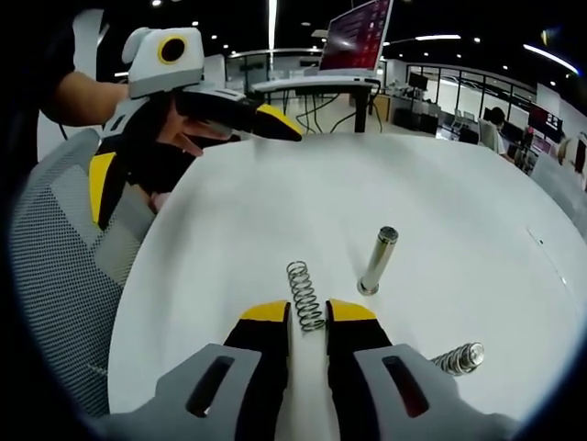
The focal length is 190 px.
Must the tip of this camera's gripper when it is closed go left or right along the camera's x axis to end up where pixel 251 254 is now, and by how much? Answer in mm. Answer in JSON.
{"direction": "left", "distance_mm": 48}

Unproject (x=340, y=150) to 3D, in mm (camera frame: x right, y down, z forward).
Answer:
(79, -133, 369)

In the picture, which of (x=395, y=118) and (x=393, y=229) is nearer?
(x=393, y=229)

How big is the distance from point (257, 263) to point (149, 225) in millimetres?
177

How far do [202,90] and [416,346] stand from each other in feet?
0.91

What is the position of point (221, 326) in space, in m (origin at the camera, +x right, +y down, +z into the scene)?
(-0.056, 0.077, 0.112)

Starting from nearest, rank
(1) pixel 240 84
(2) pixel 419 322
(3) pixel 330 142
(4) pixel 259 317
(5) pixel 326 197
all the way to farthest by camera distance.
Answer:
(4) pixel 259 317 < (2) pixel 419 322 < (5) pixel 326 197 < (3) pixel 330 142 < (1) pixel 240 84

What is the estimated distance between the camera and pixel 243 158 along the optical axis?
0.35m

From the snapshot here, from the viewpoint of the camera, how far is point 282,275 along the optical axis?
0.486 ft

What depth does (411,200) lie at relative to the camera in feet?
0.74

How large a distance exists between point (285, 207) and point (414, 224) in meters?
0.15

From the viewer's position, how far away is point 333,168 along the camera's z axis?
29.9cm

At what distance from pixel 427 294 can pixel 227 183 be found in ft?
0.92

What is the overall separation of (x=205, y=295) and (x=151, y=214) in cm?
17.4

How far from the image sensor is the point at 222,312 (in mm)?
120

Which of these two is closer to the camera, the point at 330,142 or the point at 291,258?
the point at 291,258

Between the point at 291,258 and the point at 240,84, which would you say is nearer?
the point at 291,258

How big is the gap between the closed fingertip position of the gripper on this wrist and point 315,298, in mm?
9

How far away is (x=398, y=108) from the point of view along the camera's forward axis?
3727 mm

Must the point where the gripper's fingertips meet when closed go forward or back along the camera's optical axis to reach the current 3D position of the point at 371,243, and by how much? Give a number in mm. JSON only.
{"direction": "forward", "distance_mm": 46}

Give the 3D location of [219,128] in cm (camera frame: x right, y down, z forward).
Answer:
(-8.4, -9.1, 17.3)

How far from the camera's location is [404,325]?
0.11 meters

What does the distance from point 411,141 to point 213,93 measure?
19.90 inches

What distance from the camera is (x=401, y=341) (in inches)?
3.85

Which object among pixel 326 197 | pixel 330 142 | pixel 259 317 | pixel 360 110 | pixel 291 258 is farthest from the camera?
pixel 360 110

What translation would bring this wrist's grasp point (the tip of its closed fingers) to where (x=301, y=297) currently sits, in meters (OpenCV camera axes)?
(-0.004, -0.004, 0.005)

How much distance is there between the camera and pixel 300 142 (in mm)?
411
